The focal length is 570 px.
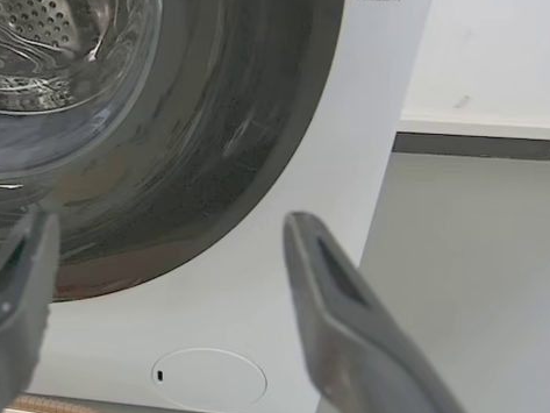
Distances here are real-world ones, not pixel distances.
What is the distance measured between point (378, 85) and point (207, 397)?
14.94 inches

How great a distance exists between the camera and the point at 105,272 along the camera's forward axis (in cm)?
41.4

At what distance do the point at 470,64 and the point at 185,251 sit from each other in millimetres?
682

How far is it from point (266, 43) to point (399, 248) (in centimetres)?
60.6

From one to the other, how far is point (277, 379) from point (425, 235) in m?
0.408

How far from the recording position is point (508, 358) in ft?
2.438

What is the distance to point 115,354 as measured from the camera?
555 millimetres

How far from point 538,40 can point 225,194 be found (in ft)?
2.332

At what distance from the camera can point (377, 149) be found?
40.3cm

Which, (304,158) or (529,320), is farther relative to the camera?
(529,320)

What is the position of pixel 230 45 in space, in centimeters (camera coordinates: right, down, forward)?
(-2.5, -8.9, 32.0)

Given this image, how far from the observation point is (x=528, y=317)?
2.612 ft

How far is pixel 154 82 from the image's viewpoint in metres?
0.352

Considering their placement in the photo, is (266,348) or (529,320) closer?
(266,348)

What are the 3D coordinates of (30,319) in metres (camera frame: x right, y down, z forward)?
(-0.042, 0.020, 0.093)

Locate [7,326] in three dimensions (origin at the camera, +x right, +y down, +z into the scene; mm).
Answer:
(-43, 20, 86)

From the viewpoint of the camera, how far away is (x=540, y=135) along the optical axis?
0.987 meters

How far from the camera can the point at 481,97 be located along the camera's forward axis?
3.148ft

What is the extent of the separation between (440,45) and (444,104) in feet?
0.327

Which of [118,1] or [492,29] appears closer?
[118,1]

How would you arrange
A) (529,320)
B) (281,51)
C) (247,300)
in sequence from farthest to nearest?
1. (529,320)
2. (247,300)
3. (281,51)

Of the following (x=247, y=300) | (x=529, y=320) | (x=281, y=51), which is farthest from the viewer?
(x=529, y=320)

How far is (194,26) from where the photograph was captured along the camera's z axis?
322 millimetres
